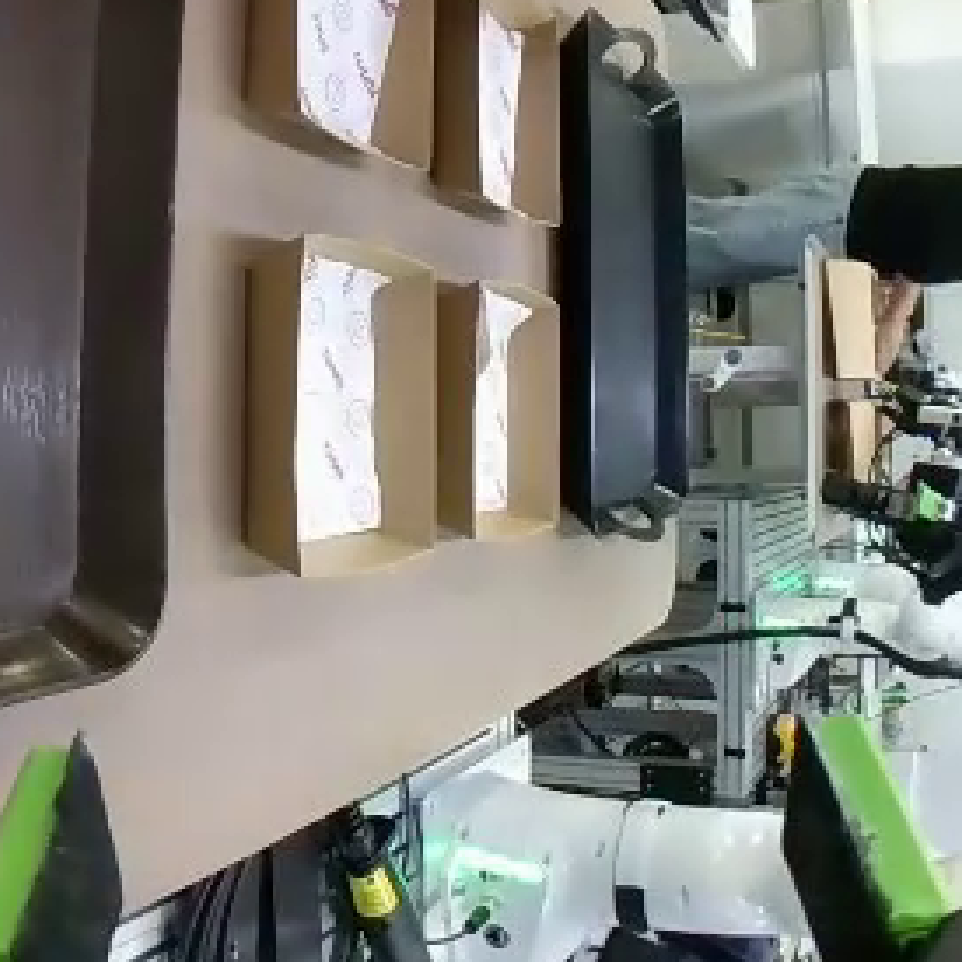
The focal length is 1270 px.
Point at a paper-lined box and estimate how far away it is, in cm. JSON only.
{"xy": [341, 341], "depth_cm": 60.2}
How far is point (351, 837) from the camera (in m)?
0.834
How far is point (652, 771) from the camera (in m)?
2.439
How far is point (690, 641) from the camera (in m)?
2.383
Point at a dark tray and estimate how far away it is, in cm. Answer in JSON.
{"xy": [638, 281], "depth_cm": 105.6}
